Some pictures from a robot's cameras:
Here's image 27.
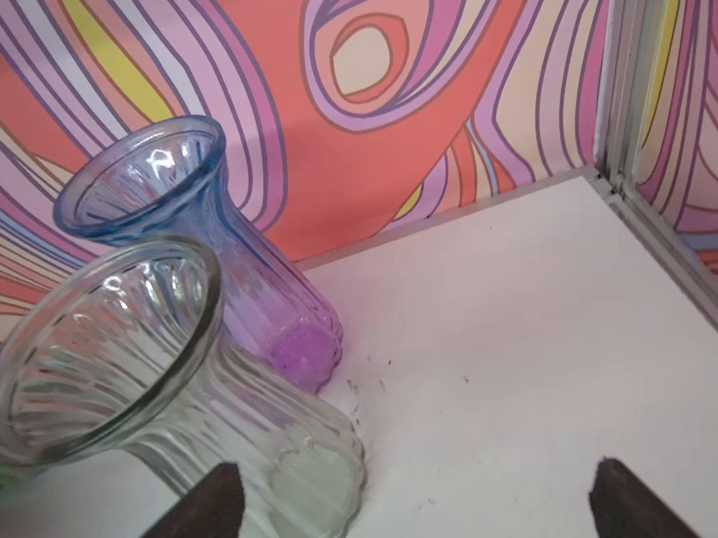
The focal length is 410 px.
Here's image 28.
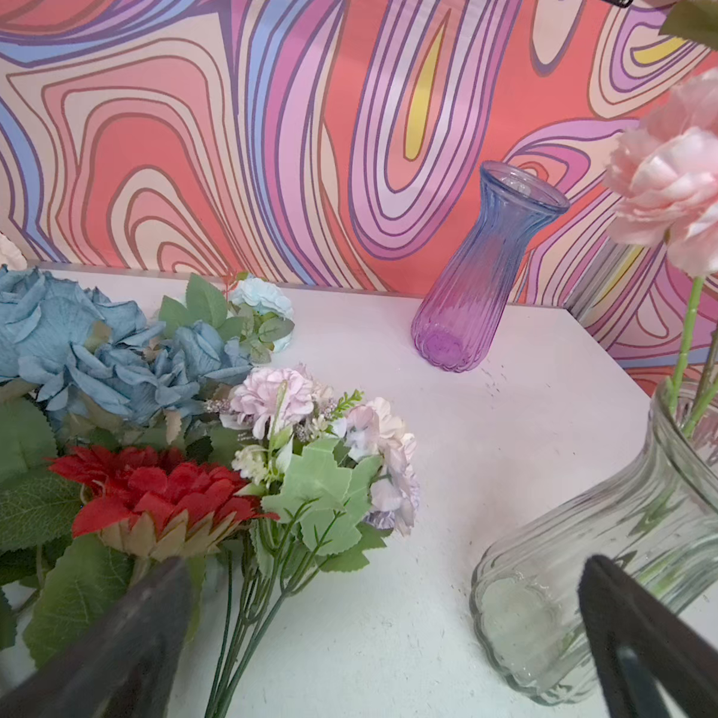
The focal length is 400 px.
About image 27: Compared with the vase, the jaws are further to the right in the image.
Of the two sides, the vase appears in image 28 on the right.
